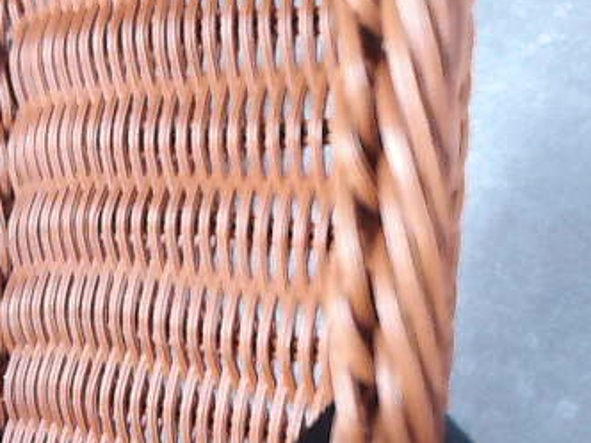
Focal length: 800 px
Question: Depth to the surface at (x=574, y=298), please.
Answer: 451 mm.

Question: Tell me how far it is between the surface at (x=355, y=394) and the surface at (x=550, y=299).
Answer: 392 mm.

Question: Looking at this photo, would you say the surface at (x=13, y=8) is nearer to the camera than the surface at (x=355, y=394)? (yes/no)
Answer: No.

